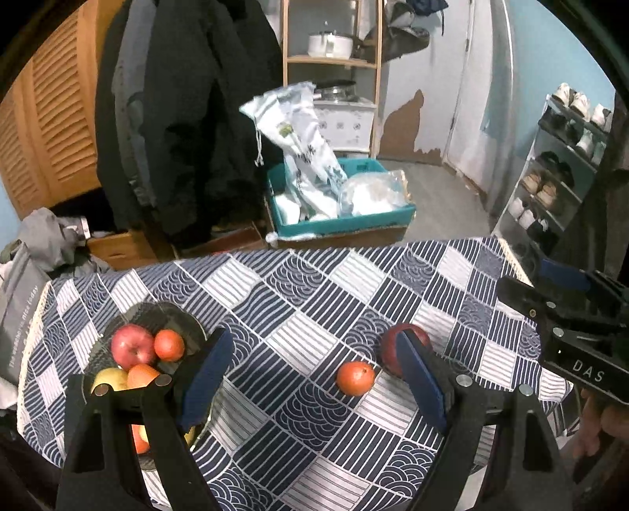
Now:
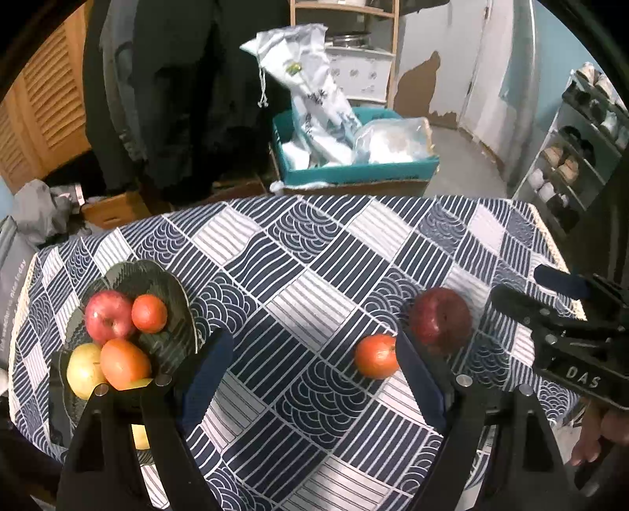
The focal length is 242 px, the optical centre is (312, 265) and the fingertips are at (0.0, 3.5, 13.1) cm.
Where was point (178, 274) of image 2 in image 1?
[192, 313]
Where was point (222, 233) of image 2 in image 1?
[228, 281]
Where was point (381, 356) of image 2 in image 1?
[359, 377]
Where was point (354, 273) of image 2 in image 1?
[336, 314]
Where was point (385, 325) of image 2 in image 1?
[362, 354]
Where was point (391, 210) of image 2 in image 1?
[368, 260]
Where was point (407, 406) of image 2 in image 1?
[381, 417]
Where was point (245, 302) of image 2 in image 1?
[250, 337]
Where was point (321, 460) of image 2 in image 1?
[312, 460]
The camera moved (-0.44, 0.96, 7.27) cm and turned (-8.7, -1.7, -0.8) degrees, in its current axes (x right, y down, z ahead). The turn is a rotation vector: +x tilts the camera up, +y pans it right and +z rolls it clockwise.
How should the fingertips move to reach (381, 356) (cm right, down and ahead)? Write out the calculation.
Match in image 1: (359, 377)
Lens distortion: too large to triangulate
Depth: about 20.0 cm
Right of the camera: about 6.2 cm
Down from the camera: about 8.2 cm
From the fingertips = (right, down, depth) - fingertips = (6.2, 8.2, 20.0) - (0.0, 3.5, 13.1) = (6.2, 4.7, 6.9) cm
Between the fingers? no
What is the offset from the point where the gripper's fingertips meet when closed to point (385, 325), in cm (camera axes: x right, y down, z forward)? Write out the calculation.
Match in image 1: (362, 354)
Lens distortion: small
Without the rotation = (362, 354) rotated by (8.7, 1.7, 0.8) degrees = (366, 315)
Shift in x = 366 - 385 = -19 px
Pixels from centre = 366 - 312 = 54 px
Depth = (focal length * move right - pixels from centre * move ahead) / shift = (242 * (-0.44) - 54 * 7.27) / (-19) = (-106.48 - 392.58) / (-19) = -499.06 / (-19) = 26.3 cm
Right of the camera: about 8.4 cm
Down from the camera: about 6.9 cm
From the fingertips = (right, down, depth) - fingertips = (8.4, 6.9, 26.3) - (0.0, 3.5, 13.1) = (8.4, 3.4, 13.2) cm
Between the fingers? no
